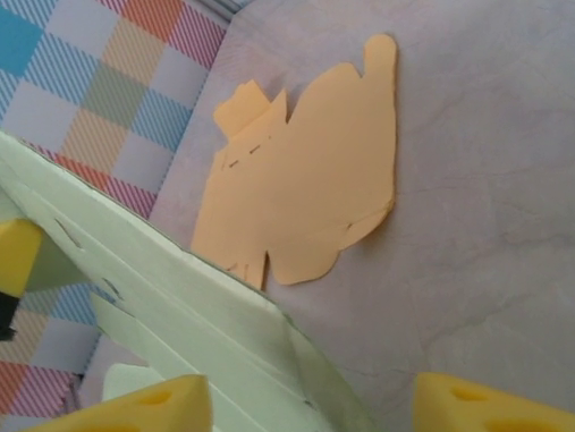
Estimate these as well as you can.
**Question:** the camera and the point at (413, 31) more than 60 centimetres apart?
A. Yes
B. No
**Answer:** B.

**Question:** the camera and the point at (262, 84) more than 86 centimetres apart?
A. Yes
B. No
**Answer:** B.

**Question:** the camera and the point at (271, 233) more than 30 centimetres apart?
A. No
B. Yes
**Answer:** B.

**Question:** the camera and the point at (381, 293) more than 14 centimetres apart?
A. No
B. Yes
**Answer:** B.

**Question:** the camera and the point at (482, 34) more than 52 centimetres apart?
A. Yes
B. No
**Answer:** B.

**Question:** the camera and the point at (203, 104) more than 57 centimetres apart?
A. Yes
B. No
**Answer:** A.

